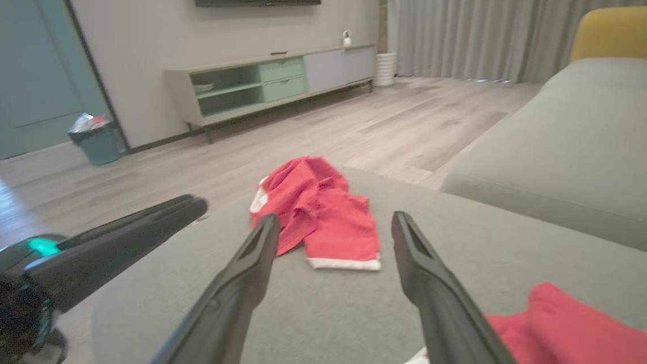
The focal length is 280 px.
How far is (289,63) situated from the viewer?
7.695 ft

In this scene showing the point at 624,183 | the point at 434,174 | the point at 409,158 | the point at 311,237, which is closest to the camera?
the point at 311,237

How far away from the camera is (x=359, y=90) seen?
3.336 meters

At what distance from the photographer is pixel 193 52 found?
217.7 cm

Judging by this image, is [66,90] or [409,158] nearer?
[409,158]

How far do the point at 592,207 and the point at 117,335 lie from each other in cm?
70.5

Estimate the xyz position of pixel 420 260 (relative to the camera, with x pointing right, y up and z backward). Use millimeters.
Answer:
(29, -24, -83)

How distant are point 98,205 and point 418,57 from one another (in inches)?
149.34

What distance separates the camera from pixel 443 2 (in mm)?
3320

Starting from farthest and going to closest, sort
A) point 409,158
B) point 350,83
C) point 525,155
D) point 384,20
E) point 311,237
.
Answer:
point 384,20, point 350,83, point 409,158, point 525,155, point 311,237

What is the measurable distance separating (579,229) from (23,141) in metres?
3.048

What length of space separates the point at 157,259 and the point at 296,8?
9.365ft

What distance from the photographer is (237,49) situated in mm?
2399

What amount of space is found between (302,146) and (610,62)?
6.224 feet

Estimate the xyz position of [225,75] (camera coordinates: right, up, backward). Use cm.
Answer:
(-73.0, 79.2, -215.8)

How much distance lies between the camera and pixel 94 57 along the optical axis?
1.782 m

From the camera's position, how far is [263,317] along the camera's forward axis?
278 millimetres

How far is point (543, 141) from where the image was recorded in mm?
627

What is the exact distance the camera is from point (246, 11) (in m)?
2.362

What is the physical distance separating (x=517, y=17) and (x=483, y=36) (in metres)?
0.369

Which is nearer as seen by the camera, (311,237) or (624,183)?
(311,237)

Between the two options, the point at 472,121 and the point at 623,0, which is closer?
the point at 472,121

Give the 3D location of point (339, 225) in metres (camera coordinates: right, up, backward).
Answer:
(0.021, -0.057, -0.365)
